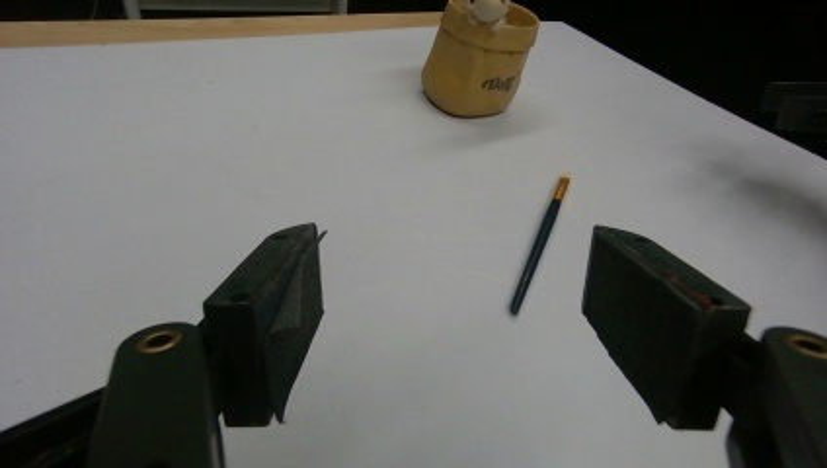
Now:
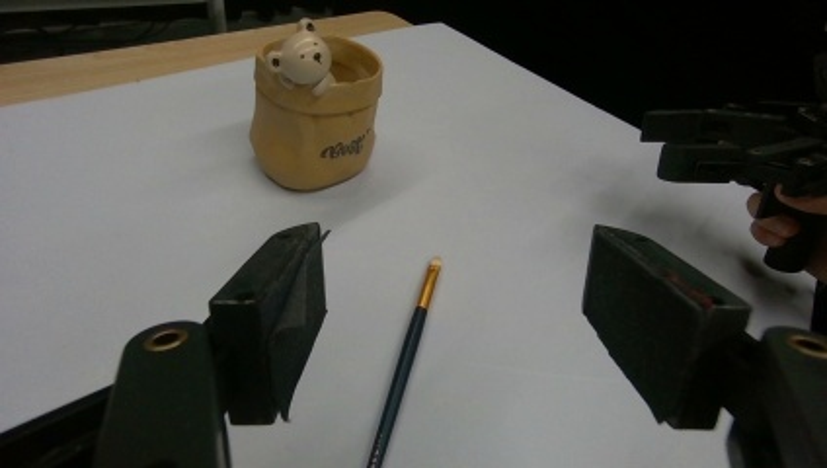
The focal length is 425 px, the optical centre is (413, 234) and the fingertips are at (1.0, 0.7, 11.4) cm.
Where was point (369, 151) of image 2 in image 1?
[513, 94]
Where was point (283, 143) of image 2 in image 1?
[456, 72]
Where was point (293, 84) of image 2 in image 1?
[477, 22]
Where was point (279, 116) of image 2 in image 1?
[459, 49]
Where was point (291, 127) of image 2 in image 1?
[466, 59]
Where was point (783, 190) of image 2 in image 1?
out of view
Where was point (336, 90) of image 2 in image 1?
[506, 31]
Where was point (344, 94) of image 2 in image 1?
[511, 35]
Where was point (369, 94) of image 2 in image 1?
[527, 40]
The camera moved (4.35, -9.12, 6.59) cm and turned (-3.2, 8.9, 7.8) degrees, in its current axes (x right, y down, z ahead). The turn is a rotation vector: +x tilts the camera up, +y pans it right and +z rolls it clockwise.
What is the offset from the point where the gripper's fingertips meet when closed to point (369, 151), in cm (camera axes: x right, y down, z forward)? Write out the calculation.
In image 1: (513, 94)
Lens distortion: small
Without the rotation = (513, 94) rotated by (3.2, -8.9, -7.8) degrees = (425, 63)
Parallax in y = 63 - 151 = -88 px
Pixels from centre = 63 - 234 = -171 px
Depth = (focal length * move down - pixels from centre * move ahead) / parallax = (425 * (-9.12) - (-171) * 6.59) / (-88) = (-3876 - (-1126.89)) / (-88) = -2749.11 / (-88) = 31.2 cm
Right of the camera = (x - centre x) * depth / focal length = (369 - 413) * 31.2 / 425 = -3.2 cm
Down from the camera = (y - centre y) * depth / focal length = (151 - 234) * 31.2 / 425 = -6.1 cm
From the fingertips = (right, down, depth) - fingertips = (-3.2, -6.1, 31.2) - (1.0, 0.7, 11.4) = (-4.2, -6.8, 19.8) cm
Would closing now pinch that exact spot? no
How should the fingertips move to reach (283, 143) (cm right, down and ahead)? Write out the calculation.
In image 1: (456, 72)
Lens distortion: small
Without the rotation = (456, 72) rotated by (3.2, -8.9, -7.8) degrees = (366, 44)
Parallax in y = 44 - 143 = -99 px
Pixels from centre = 44 - 234 = -190 px
Depth = (focal length * move down - pixels from centre * move ahead) / parallax = (425 * (-9.12) - (-190) * 6.59) / (-99) = (-3876 - (-1252.1)) / (-99) = -2623.9 / (-99) = 26.5 cm
Right of the camera = (x - centre x) * depth / focal length = (283 - 413) * 26.5 / 425 = -8.1 cm
Down from the camera = (y - centre y) * depth / focal length = (143 - 234) * 26.5 / 425 = -5.7 cm
From the fingertips = (right, down, depth) - fingertips = (-8.1, -5.7, 26.5) - (1.0, 0.7, 11.4) = (-9.1, -6.4, 15.1) cm
Would closing now pinch that exact spot? no
